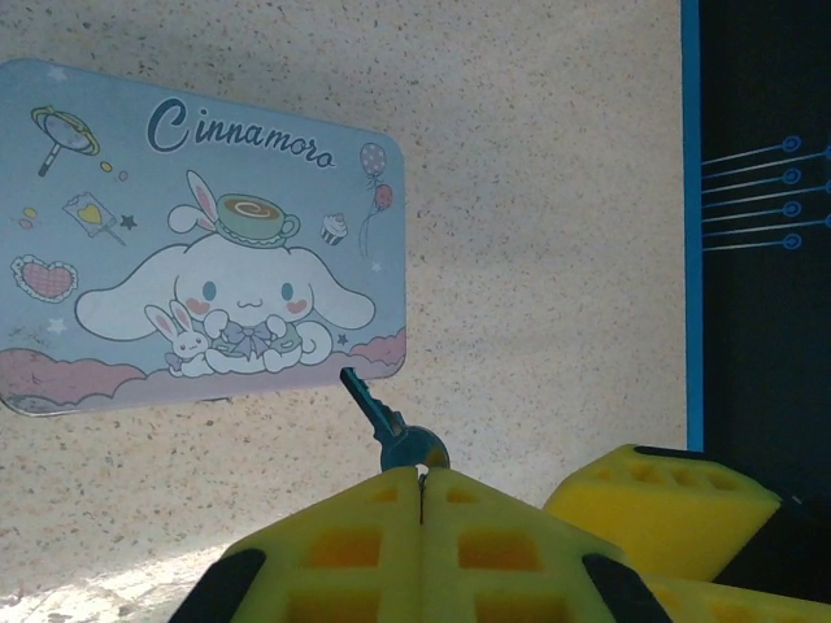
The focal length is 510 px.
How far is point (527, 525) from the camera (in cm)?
7.0
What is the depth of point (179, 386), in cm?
20.7
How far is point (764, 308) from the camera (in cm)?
58.8
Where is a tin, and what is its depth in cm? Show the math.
Location: (196, 234)
Edge pixels: (203, 96), (203, 399)
Size in pixels = 399 - 96 = 303 px
Real size: about 12.8 cm
Depth = focal length * real size / size in pixels = 510 * 12.8 / 303 = 21.5 cm
